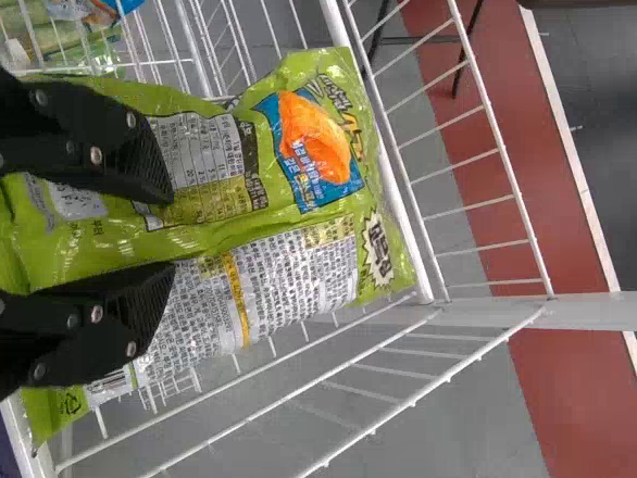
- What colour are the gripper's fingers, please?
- Black
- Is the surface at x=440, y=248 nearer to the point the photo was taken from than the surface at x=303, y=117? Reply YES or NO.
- NO
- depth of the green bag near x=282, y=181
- Roughly 0.7 feet.
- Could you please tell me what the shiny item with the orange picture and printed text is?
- A snack bag
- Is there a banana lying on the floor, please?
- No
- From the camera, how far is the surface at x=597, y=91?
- The camera is 7.8 feet from the surface at x=597, y=91.
